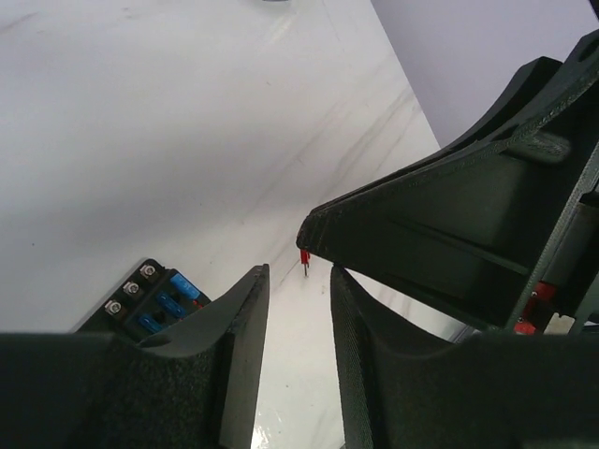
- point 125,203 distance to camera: 9.7 in
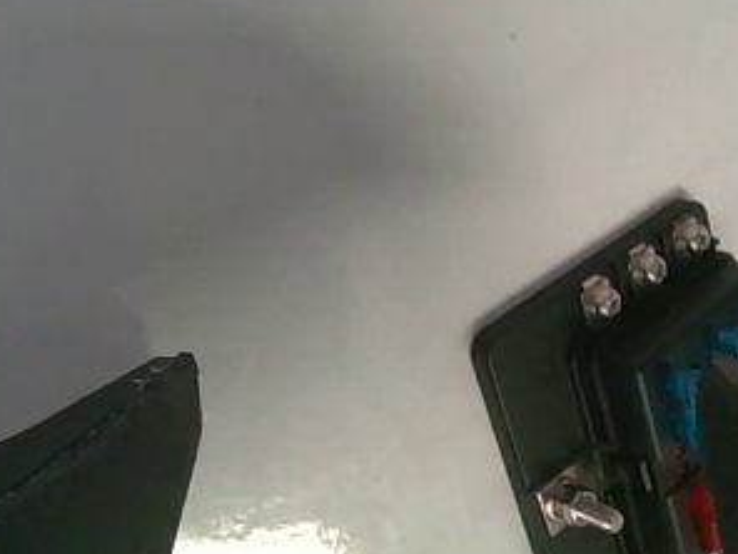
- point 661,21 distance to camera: 8.2 in
